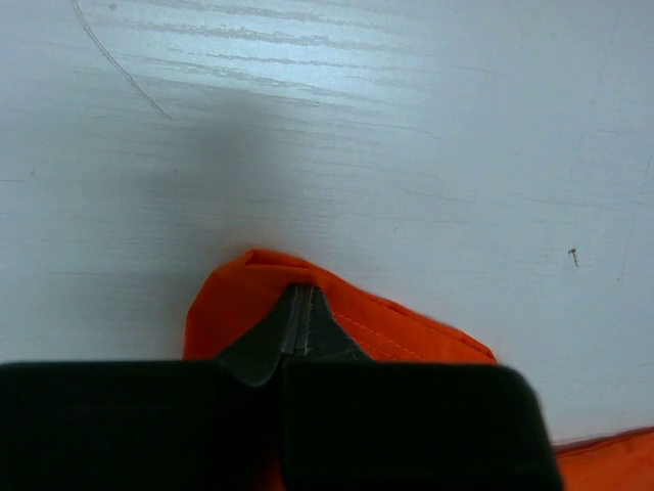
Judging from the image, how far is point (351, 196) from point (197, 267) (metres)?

0.060 m

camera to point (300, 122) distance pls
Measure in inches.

5.2 in

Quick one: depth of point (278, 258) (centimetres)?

14.5 cm

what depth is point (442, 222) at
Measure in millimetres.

156 mm

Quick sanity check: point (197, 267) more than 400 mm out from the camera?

no

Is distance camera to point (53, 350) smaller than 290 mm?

yes

